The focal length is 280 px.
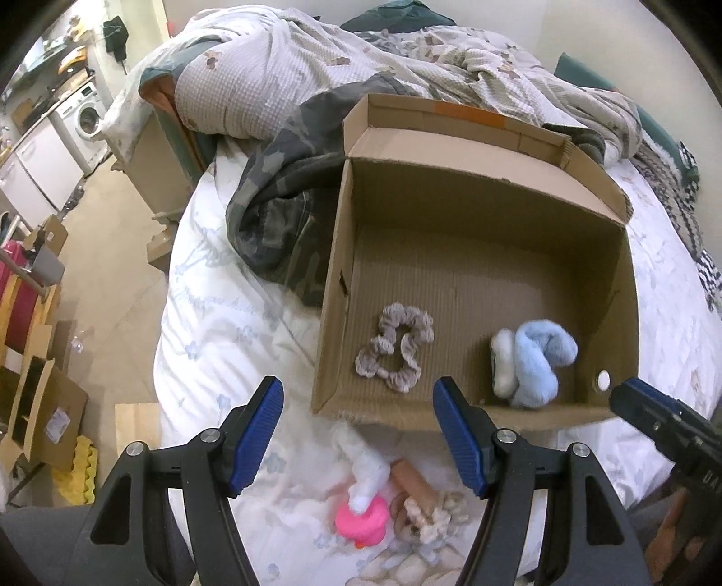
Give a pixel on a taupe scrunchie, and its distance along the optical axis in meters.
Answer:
(395, 345), 0.257 meters

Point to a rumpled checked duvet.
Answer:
(316, 68)

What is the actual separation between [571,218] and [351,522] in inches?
12.79

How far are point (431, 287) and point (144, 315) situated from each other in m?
1.021

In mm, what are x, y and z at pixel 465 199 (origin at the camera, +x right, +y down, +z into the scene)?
(92, -92, 214)

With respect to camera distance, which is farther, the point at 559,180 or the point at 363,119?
the point at 363,119

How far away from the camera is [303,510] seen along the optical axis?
0.196 meters

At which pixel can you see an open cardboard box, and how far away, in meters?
[469, 212], 0.232 meters

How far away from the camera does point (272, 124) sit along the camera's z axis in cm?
34.2

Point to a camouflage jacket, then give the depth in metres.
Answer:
[280,212], 0.275 metres

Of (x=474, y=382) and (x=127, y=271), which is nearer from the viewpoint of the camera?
(x=474, y=382)

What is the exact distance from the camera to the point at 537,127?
263 mm

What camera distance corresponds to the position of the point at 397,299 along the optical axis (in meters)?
0.270

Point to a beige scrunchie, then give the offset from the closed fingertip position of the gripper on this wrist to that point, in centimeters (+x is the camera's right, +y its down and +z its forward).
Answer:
(431, 512), offset (6.0, 13.3, 4.5)

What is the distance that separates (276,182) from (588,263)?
0.370 meters

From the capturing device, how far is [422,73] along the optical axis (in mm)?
404

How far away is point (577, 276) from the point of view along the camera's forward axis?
0.855ft

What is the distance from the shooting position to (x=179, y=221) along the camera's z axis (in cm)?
83.8

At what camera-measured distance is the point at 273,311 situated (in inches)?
11.03

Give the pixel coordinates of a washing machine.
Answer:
[86,117]

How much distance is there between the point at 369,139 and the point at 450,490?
34.4 centimetres

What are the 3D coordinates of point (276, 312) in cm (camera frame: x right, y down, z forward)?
(-8.4, 0.6, 27.9)

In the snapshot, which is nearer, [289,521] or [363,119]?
[289,521]
